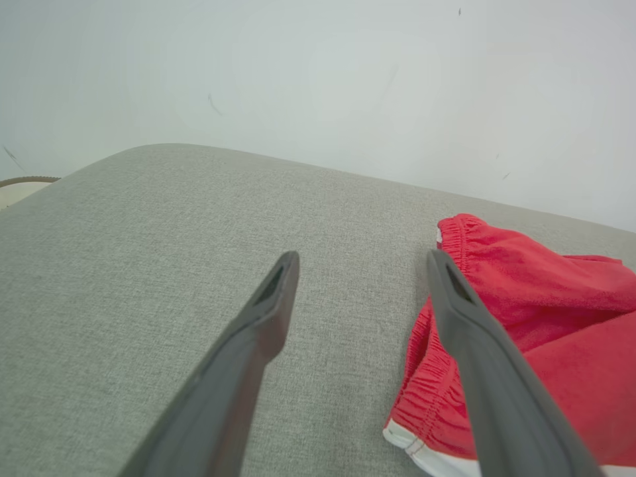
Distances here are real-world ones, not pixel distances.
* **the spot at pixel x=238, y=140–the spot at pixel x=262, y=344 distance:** 59.0 cm
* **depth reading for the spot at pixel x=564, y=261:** 18.9 cm
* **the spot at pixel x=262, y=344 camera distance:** 7.9 cm
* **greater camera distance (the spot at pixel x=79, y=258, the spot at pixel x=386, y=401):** the spot at pixel x=79, y=258
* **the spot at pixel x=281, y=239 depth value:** 28.3 cm
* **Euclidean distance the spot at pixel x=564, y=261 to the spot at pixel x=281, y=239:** 21.0 cm
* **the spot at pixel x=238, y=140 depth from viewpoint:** 61.5 cm
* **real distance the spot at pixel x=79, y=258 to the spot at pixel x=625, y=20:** 76.0 cm
